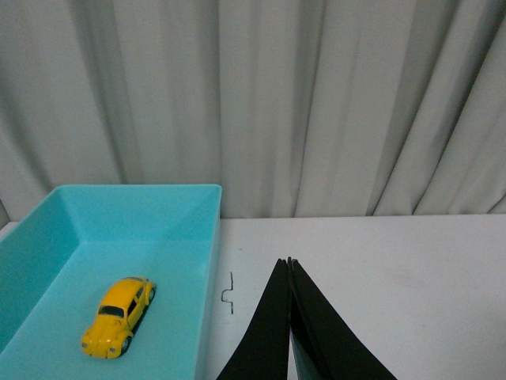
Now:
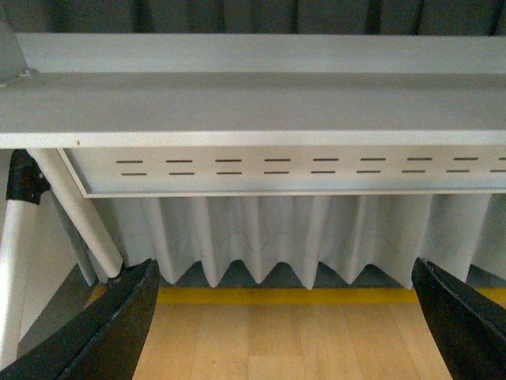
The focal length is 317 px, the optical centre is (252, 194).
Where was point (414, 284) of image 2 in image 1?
on the gripper
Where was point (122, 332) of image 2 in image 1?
on the gripper
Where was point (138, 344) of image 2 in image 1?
on the gripper
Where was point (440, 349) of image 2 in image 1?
on the gripper
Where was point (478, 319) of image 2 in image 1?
on the gripper
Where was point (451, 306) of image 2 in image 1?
on the gripper
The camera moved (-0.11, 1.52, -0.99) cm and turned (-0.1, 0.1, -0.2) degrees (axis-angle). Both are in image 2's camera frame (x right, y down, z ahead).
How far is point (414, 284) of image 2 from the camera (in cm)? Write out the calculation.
In image 1: it moves with the camera, so can't triangulate
Depth by eye ≈ 9.8 cm
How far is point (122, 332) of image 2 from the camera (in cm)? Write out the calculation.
In image 1: it moves with the camera, so can't triangulate
Depth by eye ≈ 7.7 cm
